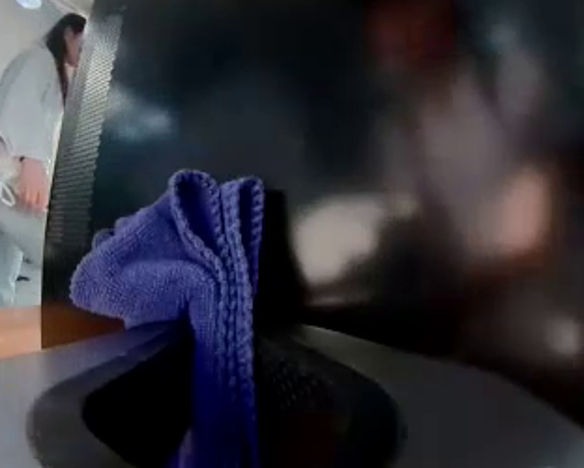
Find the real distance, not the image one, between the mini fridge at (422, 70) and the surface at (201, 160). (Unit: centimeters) 10 centimeters
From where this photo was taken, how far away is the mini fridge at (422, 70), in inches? 4 inches
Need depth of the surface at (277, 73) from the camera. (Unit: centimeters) 11 centimeters
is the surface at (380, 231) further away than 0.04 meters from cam yes
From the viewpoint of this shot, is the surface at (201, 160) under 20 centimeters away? yes
